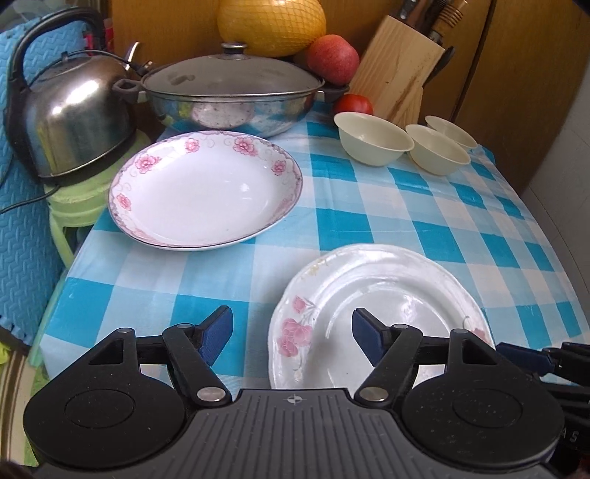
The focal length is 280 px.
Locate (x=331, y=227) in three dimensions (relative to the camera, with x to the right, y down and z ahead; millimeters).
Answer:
(36, -21, 263)

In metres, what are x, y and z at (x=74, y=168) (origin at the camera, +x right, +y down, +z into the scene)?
(-0.344, -0.126, 0.317)

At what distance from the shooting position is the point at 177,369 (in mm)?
70

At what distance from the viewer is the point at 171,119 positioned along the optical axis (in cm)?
29.3

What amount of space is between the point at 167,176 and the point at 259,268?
0.149m

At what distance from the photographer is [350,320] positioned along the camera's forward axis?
0.610 ft

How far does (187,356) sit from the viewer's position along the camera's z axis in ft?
0.252

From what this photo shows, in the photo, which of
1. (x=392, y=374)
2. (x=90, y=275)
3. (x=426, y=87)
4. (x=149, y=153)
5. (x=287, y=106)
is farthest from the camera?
(x=426, y=87)

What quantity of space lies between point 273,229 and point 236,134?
0.133 metres

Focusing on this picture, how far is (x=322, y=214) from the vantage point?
27.3cm

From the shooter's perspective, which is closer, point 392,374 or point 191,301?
point 392,374

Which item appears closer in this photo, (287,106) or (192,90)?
(192,90)

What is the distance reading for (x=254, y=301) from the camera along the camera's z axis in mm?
199

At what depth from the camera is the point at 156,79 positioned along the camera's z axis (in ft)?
0.933

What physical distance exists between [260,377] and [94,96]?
1.418 ft

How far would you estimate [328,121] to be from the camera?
1.446 ft

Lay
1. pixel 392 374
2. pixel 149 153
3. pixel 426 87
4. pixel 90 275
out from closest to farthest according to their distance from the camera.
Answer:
1. pixel 392 374
2. pixel 90 275
3. pixel 149 153
4. pixel 426 87

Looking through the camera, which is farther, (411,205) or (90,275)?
(411,205)

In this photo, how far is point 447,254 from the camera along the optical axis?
0.264m

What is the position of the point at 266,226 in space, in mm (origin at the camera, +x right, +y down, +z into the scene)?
(-21, -17, 209)

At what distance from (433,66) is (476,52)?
0.608ft

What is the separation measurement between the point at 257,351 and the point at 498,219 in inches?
15.43
